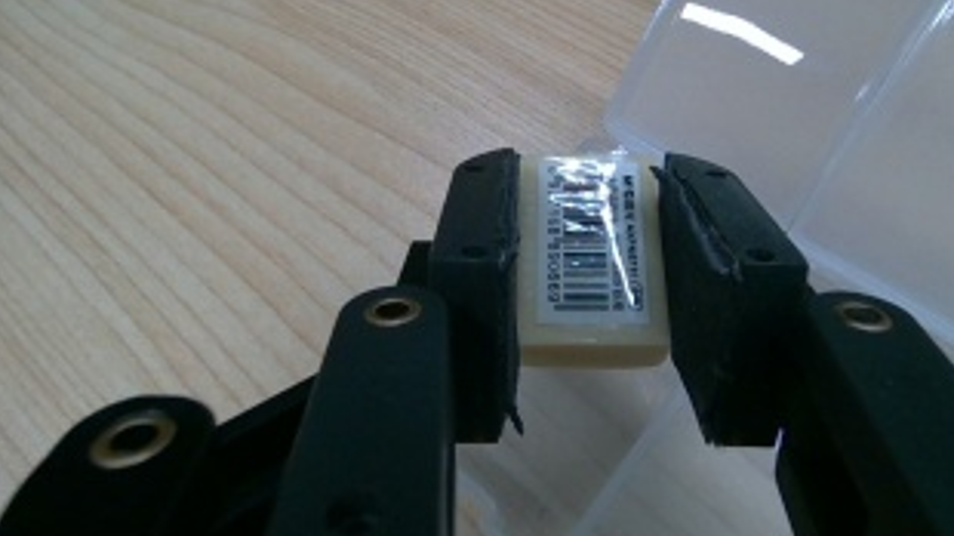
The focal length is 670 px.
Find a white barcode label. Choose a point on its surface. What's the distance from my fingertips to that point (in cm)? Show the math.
Where the fingertips would meet: pixel (587, 226), depth ≈ 11.2 cm
White barcode label: pixel (592, 238), depth ≈ 9.9 cm
Forward = object depth - fingertip depth = 9.9 - 11.2 = -1.3 cm
Right of the fingertips ≈ 0.0 cm
Down from the fingertips ≈ 0.1 cm
Total distance = sqrt(forward^2 + right^2 + down^2) = sqrt((-1.3)^2 + 0.0^2 + 0.1^2) = 1.3 cm
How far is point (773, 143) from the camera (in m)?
0.12
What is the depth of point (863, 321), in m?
0.07
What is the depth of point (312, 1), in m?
0.19
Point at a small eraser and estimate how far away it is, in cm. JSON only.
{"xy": [592, 281], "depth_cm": 9.5}
